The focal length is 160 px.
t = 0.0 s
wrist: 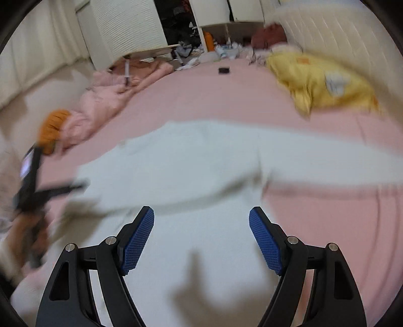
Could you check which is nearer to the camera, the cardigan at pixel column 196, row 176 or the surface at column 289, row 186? surface at column 289, row 186
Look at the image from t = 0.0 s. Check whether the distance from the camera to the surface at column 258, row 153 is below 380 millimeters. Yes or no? yes
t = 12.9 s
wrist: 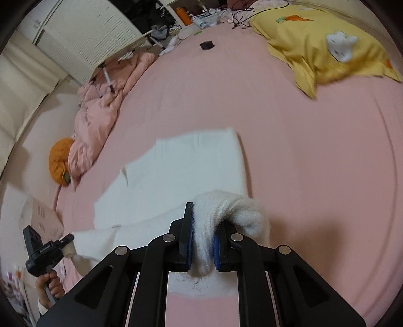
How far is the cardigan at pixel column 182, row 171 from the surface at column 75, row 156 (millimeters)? 713
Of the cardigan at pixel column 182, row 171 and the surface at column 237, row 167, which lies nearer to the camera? surface at column 237, row 167
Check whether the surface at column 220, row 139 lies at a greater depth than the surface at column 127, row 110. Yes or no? no
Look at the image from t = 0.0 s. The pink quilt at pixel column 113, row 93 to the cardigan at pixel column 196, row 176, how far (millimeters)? 780
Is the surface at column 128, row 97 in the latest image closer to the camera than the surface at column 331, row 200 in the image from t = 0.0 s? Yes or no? no
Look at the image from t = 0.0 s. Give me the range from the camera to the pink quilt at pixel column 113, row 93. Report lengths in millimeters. 695
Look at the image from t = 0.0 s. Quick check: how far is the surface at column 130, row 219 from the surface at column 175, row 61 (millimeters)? 1433
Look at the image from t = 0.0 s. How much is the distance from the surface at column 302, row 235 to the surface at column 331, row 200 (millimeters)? 79
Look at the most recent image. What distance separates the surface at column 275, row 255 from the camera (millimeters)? 65
